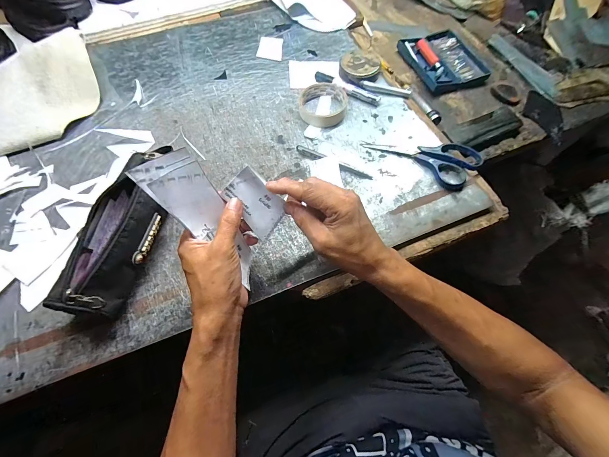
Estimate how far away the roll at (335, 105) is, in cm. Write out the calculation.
Opposite edges: (298, 105), (347, 105)
True span across the view ≈ 8.7 cm
Apparent span = 347 − 298 = 49 px
Focal length ≈ 280 px
Depth = focal length × true span ÷ apparent span = 280 × 8.7 ÷ 49 = 49.7 cm
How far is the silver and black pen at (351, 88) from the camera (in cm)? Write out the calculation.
Opposite edges: (314, 75), (380, 102)
True span across the view ≈ 13.0 cm
Apparent span = √((380 − 314)² + (102 − 75)²) = 71 px
Depth = focal length × true span ÷ apparent span = 280 × 13.0 ÷ 71 = 51.3 cm
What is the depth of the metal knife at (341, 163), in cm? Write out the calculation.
Opposite edges: (296, 147), (372, 178)
True span across the view ≈ 13.2 cm
Apparent span = √((372 − 296)² + (178 − 147)²) = 82 px
Depth = focal length × true span ÷ apparent span = 280 × 13.2 ÷ 82 = 45.1 cm
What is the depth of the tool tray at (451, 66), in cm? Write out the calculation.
Opposite edges: (397, 43), (490, 74)
True span across the view ≈ 20.4 cm
Apparent span = √((490 − 397)² + (74 − 43)²) = 98 px
Depth = focal length × true span ÷ apparent span = 280 × 20.4 ÷ 98 = 58.3 cm
